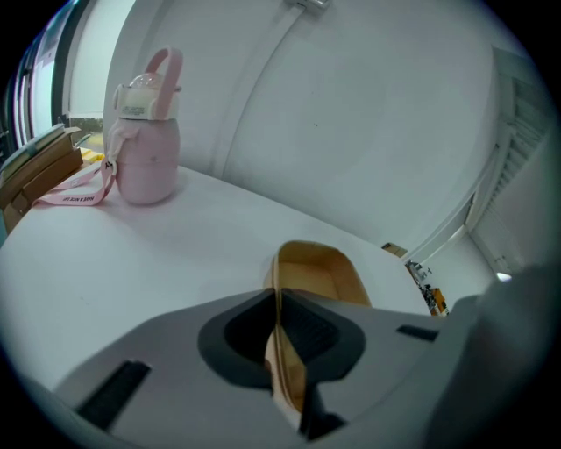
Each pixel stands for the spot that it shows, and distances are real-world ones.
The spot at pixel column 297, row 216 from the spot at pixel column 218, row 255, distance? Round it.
23 cm
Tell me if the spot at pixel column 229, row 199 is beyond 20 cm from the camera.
yes
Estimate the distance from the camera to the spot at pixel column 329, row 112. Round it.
25 cm
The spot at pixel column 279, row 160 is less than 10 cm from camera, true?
no
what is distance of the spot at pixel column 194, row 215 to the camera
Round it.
18 cm
